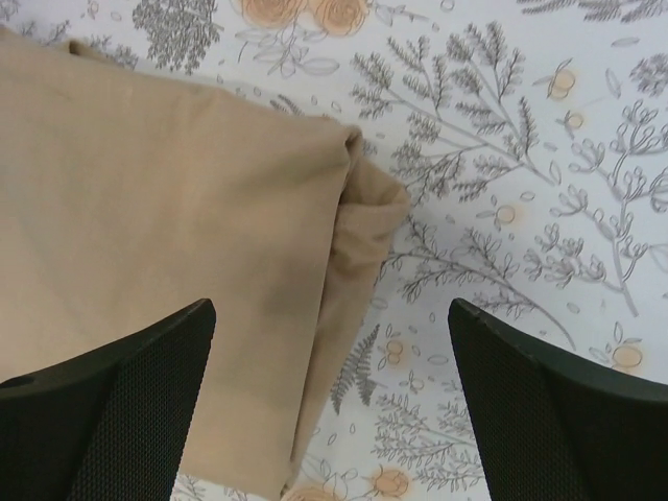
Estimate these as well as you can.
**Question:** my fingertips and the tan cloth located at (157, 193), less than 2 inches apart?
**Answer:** No.

